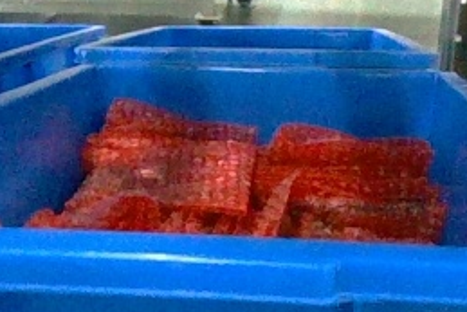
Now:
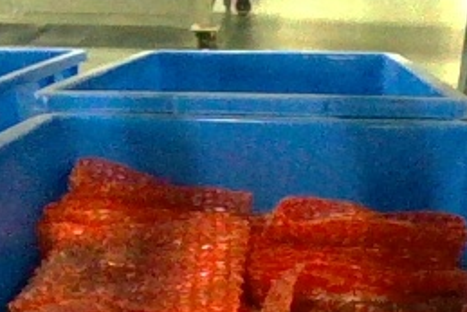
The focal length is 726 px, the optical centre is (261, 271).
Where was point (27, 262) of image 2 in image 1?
[75, 178]
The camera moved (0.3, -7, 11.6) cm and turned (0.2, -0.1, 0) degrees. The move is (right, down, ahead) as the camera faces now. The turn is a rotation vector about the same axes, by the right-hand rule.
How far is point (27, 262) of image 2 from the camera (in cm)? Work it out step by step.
Same point in image 1: (75, 178)
Lens distortion: small
With the camera's turn undone = (75, 178) rotated by (-0.2, 0.1, 0) degrees = (76, 181)
Parallax in y = 181 - 262 = -81 px
Pixels from centre = 181 - 271 = -90 px
Depth = (focal length * move down - pixels from centre * move ahead) / parallax = (726 * (-7) - (-90) * 11.6) / (-81) = (-5082 - (-1044)) / (-81) = -4038 / (-81) = 49.9 cm
